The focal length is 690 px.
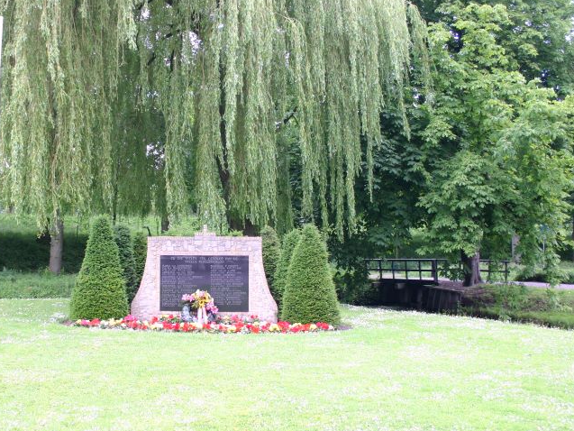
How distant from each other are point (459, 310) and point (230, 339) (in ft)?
41.4

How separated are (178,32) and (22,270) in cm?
1650

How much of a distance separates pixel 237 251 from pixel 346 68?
501 centimetres

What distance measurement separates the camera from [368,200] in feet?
66.7

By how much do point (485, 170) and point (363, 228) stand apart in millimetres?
3842

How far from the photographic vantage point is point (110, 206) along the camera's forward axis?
47.7 feet

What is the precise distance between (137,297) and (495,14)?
42.8 feet

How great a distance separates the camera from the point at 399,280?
26875mm

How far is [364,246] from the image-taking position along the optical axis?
21.5m

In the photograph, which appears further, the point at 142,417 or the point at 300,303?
the point at 300,303

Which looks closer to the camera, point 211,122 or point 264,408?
point 264,408

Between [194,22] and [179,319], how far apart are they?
6243 mm

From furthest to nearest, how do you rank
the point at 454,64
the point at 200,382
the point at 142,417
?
the point at 454,64
the point at 200,382
the point at 142,417

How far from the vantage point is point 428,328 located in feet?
45.1

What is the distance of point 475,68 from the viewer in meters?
20.2

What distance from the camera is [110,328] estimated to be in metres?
12.5

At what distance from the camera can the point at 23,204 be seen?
42.0 ft

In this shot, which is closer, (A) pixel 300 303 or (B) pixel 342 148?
(A) pixel 300 303

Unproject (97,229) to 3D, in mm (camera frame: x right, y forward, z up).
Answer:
(-3720, 13292, -278)

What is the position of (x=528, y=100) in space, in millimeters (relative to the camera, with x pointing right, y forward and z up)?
(6344, 18806, 3044)

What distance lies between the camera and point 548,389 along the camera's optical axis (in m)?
8.09

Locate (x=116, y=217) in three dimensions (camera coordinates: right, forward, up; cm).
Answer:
(-434, 1727, -6)

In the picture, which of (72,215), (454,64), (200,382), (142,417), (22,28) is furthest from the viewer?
(454,64)
